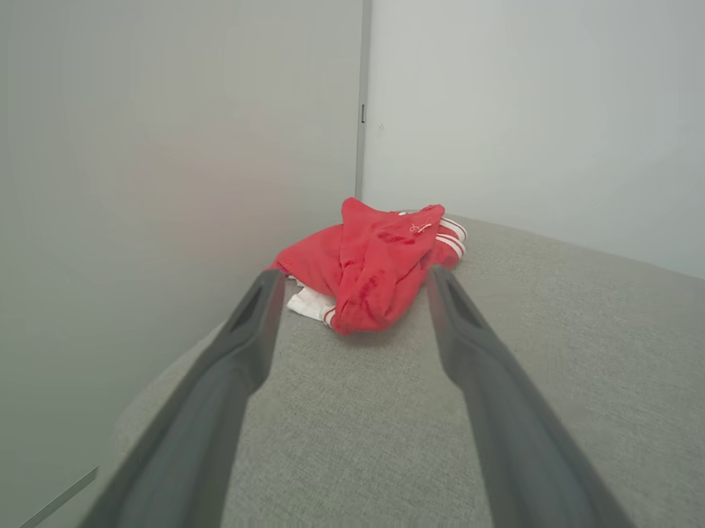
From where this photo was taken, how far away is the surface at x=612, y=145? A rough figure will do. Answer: The camera is 55 cm from the surface at x=612, y=145.
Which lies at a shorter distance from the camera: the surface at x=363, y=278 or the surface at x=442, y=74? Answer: The surface at x=363, y=278 is nearer.
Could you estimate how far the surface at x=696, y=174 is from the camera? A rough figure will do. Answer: Roughly 50 cm from the viewpoint.
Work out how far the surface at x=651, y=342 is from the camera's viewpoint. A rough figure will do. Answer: About 29 cm from the camera.
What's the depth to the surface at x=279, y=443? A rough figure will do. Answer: Roughly 23 cm.
